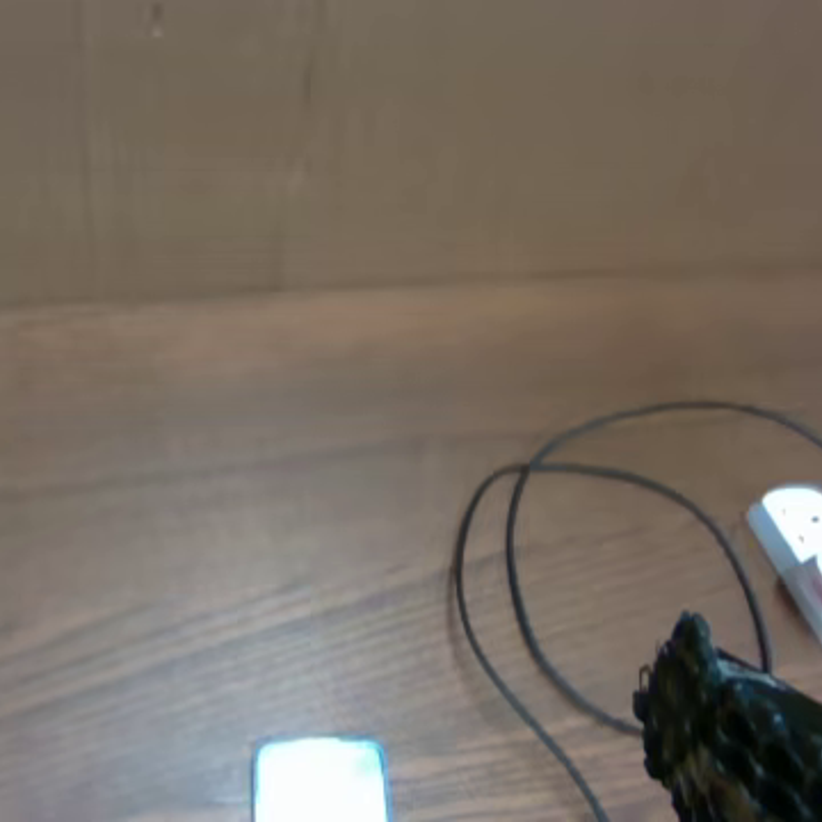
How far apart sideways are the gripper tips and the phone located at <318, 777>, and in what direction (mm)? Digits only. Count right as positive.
+4
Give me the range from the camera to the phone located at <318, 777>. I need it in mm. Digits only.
421
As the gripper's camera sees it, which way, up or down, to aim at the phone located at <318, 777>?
down
